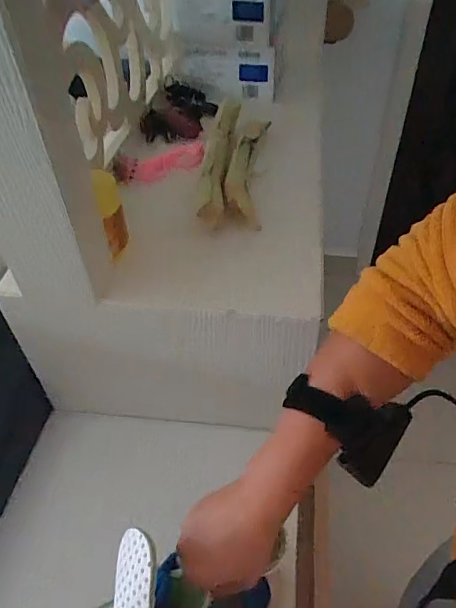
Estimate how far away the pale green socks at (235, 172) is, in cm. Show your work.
Endpoints: (231, 99), (215, 228)
Physical size ≈ 17.3 cm
Size in the image = √((231 - 215)² + (228 - 99)²) = 130 px
Focal length ≈ 470 px
Distance from the camera = focal length · physical size / size in the image = 470 · 17.3 / 130 = 62.5 cm
